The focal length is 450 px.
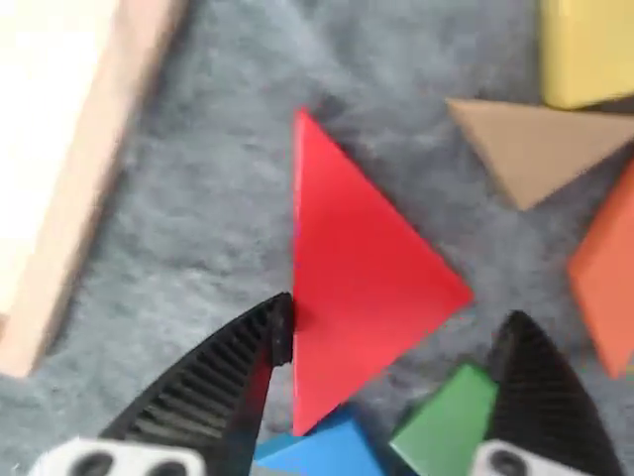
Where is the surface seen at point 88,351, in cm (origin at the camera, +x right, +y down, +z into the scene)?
(-7.2, 3.4, 13.6)

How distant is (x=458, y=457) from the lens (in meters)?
0.139

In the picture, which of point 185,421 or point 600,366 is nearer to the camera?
point 185,421

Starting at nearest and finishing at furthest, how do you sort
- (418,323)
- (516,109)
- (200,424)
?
(200,424), (516,109), (418,323)

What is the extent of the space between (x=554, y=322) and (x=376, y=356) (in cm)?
5.4

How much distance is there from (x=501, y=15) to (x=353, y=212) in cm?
5.5

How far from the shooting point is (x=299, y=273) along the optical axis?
0.114 meters

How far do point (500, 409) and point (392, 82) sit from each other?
0.243 ft

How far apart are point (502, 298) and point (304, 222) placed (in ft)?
0.205

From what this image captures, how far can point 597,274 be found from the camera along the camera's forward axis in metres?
0.117

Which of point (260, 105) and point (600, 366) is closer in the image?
point (260, 105)

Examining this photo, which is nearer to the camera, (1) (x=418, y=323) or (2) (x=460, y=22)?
(2) (x=460, y=22)

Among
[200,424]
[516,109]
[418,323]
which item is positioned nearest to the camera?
[200,424]

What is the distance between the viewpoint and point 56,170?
0.376 feet

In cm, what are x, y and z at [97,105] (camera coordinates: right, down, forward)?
(-5.1, -2.9, 9.9)

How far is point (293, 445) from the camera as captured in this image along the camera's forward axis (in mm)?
139

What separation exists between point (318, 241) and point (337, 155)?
0.022 m

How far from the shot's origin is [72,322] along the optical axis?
13.3cm

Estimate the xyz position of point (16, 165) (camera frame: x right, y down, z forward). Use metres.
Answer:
(-0.079, -0.019, 0.114)

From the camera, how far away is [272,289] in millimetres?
128

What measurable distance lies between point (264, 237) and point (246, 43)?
0.049 metres

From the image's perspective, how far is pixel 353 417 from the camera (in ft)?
0.451

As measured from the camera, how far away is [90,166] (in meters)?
0.105
